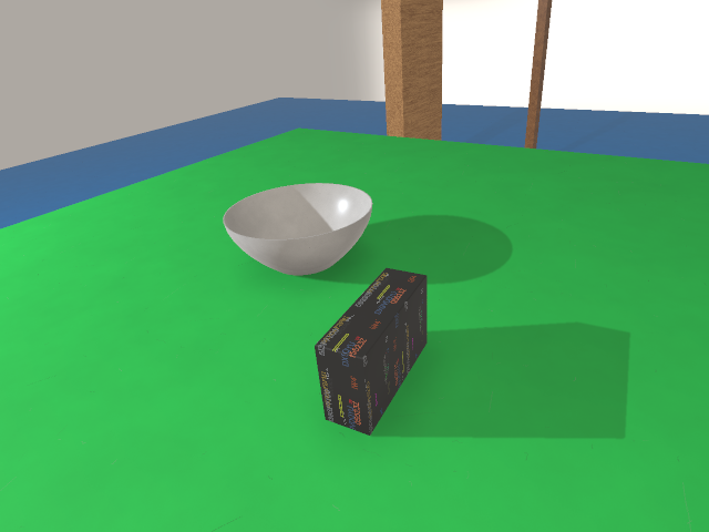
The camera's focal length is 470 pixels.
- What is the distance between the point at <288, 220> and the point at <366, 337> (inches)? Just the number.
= 13.4
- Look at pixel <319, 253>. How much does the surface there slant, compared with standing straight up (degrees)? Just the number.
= 30
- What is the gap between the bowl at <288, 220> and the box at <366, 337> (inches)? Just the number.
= 3.9
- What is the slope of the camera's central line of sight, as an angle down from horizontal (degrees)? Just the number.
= 28
